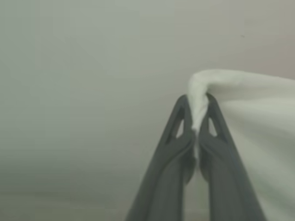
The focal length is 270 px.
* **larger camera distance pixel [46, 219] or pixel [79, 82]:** Pixel [79, 82].
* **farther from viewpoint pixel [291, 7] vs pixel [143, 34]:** Pixel [143, 34].
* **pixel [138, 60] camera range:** 331 mm.
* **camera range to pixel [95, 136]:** 405 mm.
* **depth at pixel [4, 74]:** 382 mm.
